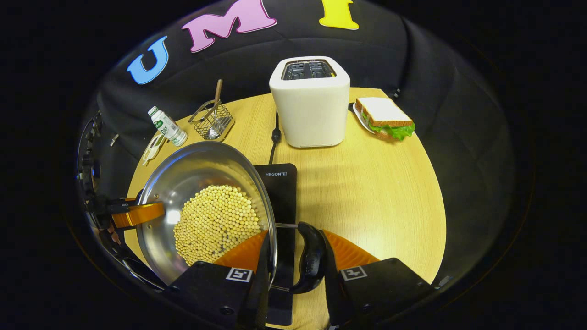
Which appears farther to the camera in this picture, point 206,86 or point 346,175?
point 206,86

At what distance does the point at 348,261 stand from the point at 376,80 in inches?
32.01

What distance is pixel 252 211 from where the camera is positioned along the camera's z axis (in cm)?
18.3

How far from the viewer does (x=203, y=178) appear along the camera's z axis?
21.1 cm

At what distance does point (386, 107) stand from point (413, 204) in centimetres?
24.3

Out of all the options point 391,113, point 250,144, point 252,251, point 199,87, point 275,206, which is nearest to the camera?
point 252,251

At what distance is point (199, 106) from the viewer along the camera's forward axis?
596 millimetres

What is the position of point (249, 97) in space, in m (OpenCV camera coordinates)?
(-0.177, -0.318, 0.502)

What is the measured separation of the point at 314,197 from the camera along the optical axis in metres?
0.25

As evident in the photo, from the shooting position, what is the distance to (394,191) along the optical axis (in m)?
0.22

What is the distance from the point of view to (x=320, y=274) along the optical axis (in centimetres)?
8.3

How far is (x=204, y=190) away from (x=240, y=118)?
31.2 cm

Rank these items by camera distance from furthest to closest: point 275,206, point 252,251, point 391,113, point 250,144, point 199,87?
point 199,87 → point 250,144 → point 391,113 → point 275,206 → point 252,251

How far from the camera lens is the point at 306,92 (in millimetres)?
178

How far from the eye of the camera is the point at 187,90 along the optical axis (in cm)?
48.9

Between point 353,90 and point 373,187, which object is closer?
point 373,187

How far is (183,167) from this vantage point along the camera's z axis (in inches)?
7.59

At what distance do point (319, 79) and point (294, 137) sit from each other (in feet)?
0.44

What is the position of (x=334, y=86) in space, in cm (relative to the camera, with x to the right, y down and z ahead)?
(5.3, -12.5, 16.6)

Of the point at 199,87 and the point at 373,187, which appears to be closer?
the point at 373,187

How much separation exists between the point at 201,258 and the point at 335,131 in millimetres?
327

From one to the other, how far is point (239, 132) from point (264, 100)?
0.584 ft

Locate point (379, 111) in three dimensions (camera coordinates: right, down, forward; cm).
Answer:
(18.6, -14.3, 26.4)
